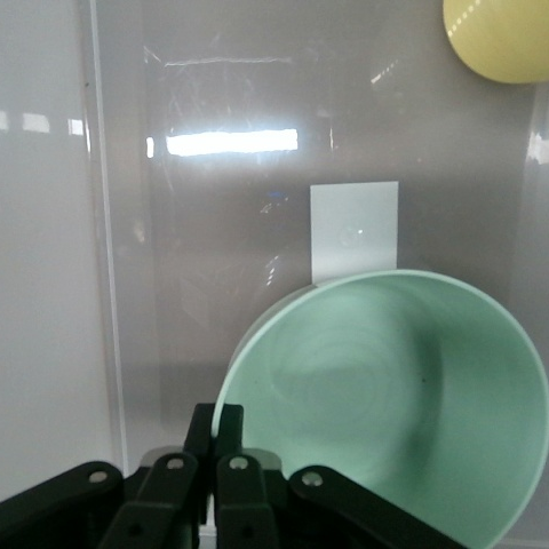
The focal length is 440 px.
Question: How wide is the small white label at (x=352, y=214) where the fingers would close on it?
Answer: The small white label at (x=352, y=214): about 3.5 cm.

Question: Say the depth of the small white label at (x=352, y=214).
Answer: Depth: 18.2 cm.

